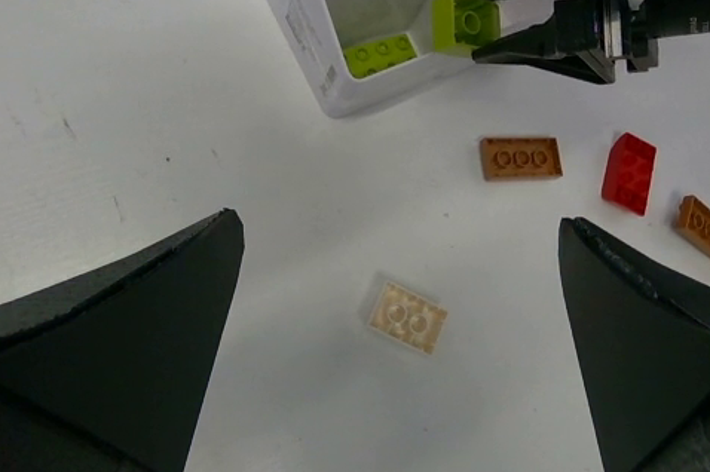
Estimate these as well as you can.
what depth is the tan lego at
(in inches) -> 14.6 inches
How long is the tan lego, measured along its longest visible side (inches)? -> 1.8 inches
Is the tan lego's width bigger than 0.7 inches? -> Yes
